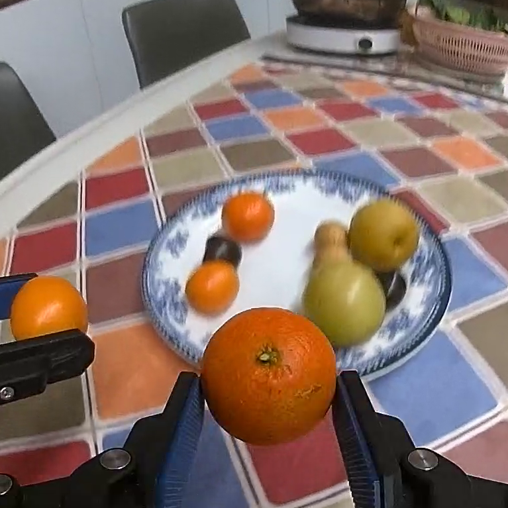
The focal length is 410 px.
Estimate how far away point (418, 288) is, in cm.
26.1
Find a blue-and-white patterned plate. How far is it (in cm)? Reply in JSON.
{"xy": [274, 269], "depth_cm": 29.2}
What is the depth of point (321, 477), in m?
0.186
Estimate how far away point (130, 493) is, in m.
0.070
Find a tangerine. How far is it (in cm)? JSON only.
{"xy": [50, 305], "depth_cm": 12.6}
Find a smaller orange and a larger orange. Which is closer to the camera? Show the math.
Smaller orange: at (248, 215), depth ≈ 29.5 cm
Larger orange: at (267, 371), depth ≈ 10.4 cm
Comparison: 10.4 < 29.5
Closer to the camera: larger orange
